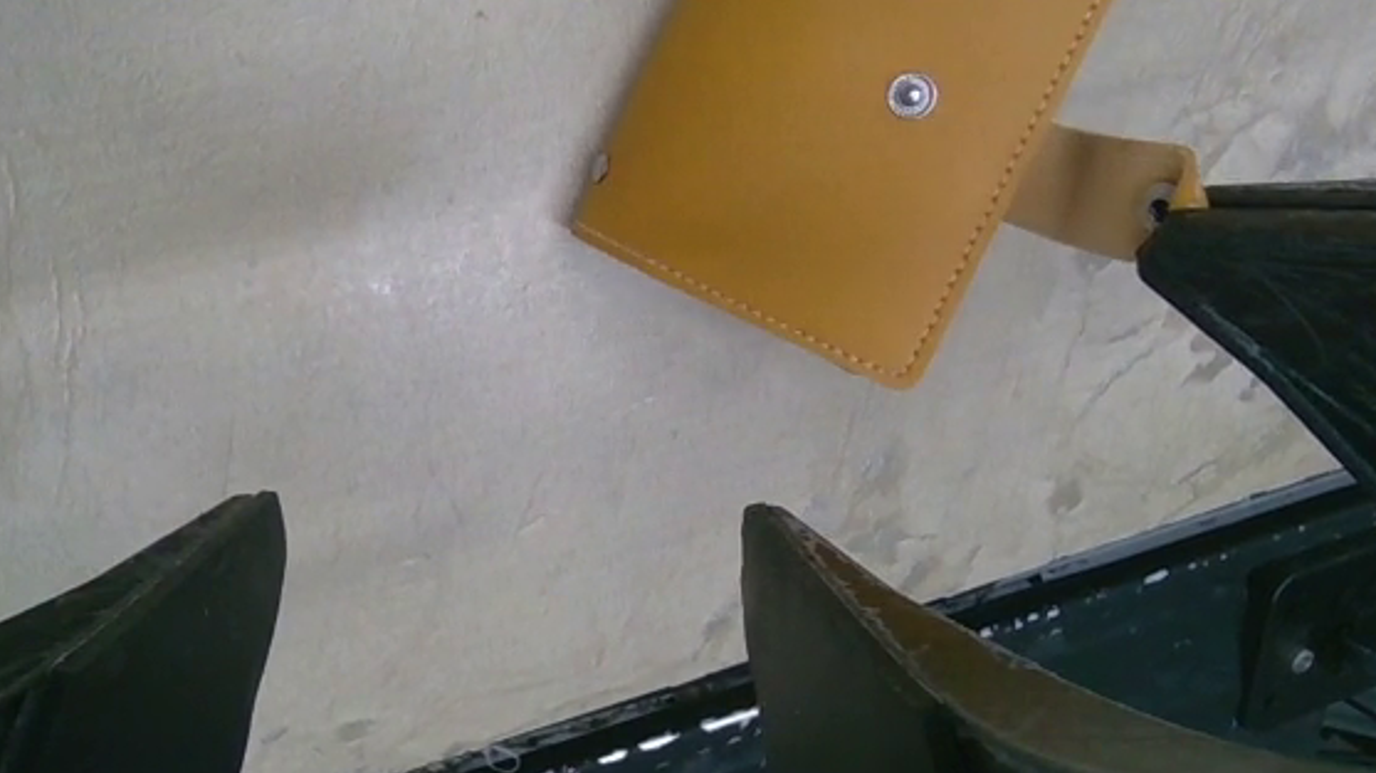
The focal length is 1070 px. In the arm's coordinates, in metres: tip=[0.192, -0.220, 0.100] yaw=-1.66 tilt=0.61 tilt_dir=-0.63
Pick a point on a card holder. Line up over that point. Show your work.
Card holder: pixel (836, 142)
Going straight down, the gripper lands at: (378, 328)
Gap right in the picture ≈ 0.084 m
Gap up in the picture ≈ 0.043 m
Picture right, in the arm's axes = (cos(yaw), sin(yaw)) = (cos(-1.66), sin(-1.66)) = (-0.089, -0.996)
Picture up, in the arm's axes = (-sin(yaw), cos(yaw)) = (0.996, -0.089)
Move = gap right × picture right + gap up × picture up = 0.084 × (-0.089, -0.996) + 0.043 × (0.996, -0.089) = (0.035, -0.087) m
New position = tip + move = (0.192, -0.220) + (0.035, -0.087) = (0.227, -0.307) m
Distance to move = √(0.035² + (-0.087)²) = 0.094 m
Lined up before the move (within 0.02 m)? 0.094 ≥ 0.02, so no
